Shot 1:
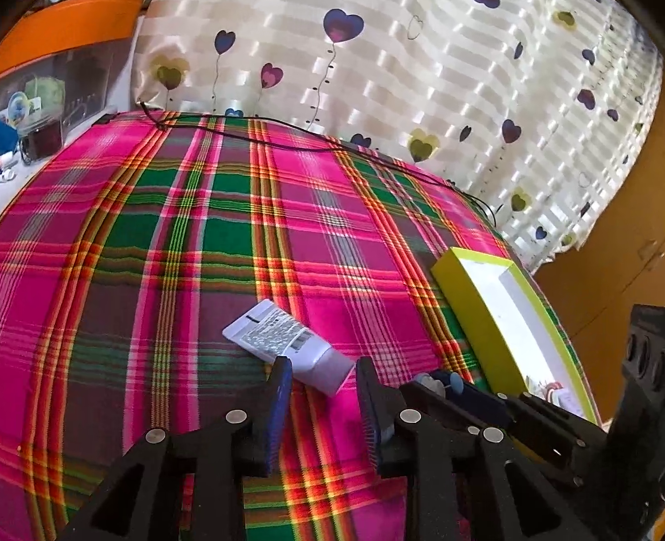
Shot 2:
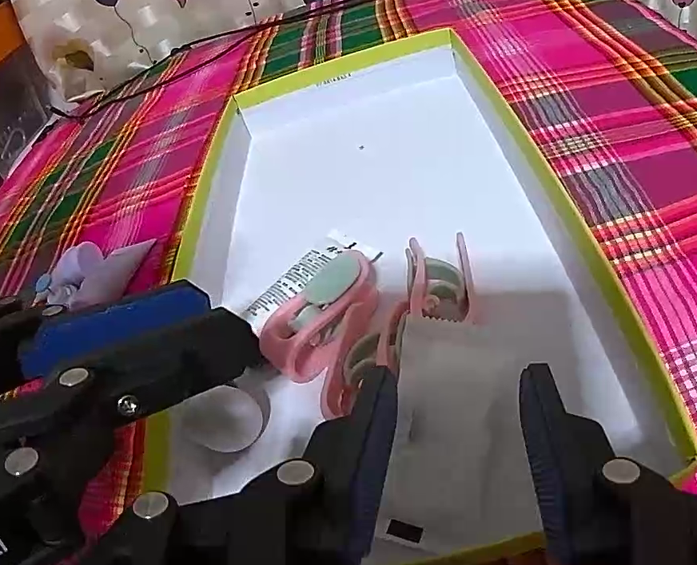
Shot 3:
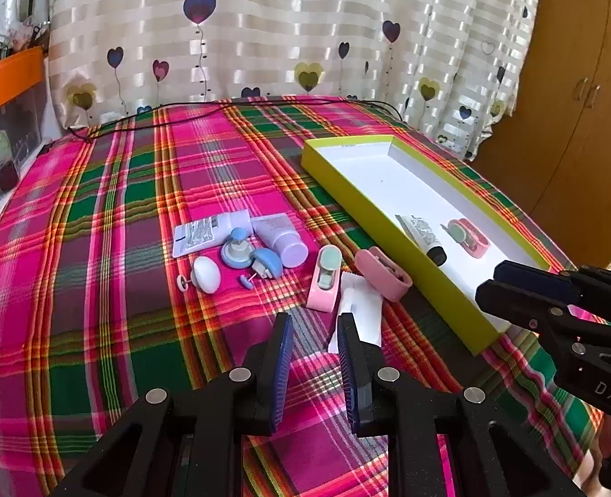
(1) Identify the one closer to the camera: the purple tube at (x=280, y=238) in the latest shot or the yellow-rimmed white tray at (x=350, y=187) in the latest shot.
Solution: the purple tube
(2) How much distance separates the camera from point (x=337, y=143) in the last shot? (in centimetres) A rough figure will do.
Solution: 33cm
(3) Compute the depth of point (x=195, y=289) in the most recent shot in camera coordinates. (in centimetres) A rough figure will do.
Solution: 19cm
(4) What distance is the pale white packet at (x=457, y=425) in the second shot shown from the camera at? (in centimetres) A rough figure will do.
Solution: 14cm
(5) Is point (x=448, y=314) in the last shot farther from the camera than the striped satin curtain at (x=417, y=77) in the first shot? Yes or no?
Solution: no
